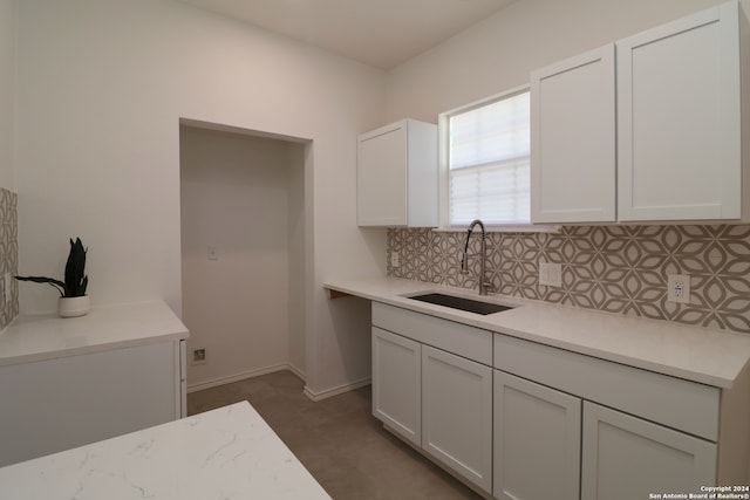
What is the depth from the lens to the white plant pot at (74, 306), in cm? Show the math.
Edge pixels: (58, 308), (90, 305)
Real span parallel to the image plane ≈ 16.0 cm
Apparent span = √((90 − 58)² + (308 − 305)²) = 32 px
Focal length ≈ 370 px
Depth = focal length × real span ÷ apparent span = 370 × 16.0 ÷ 32 = 185.0 cm
